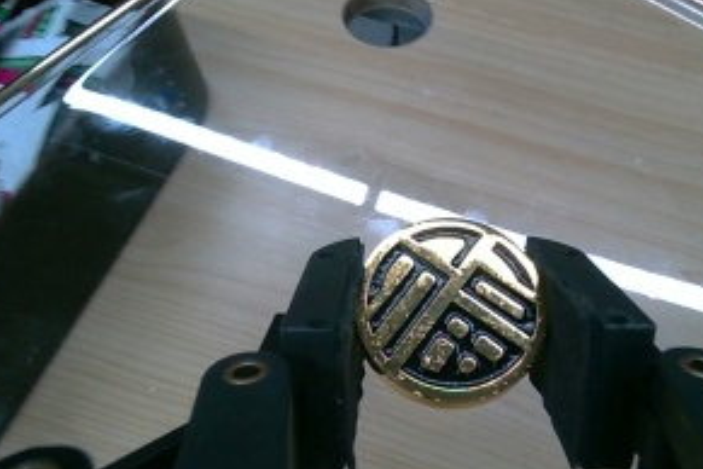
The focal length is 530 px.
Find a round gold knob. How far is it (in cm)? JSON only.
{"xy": [448, 298], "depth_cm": 8.7}
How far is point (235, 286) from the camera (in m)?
0.220
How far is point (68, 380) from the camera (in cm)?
20.2
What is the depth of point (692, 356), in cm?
6.9
